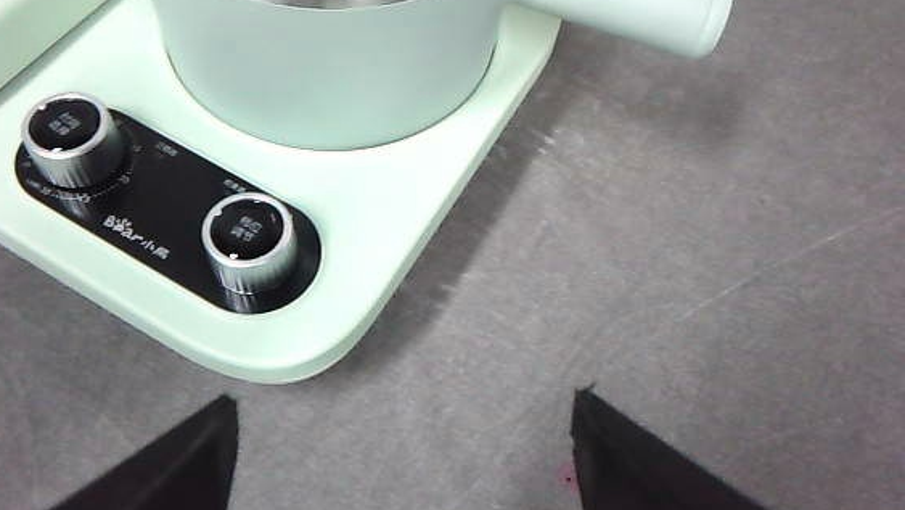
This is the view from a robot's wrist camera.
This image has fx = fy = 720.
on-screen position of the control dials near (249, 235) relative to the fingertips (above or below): above
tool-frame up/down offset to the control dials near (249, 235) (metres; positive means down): 0.02
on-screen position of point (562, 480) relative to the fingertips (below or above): below
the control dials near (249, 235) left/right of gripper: left
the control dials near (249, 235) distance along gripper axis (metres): 0.14
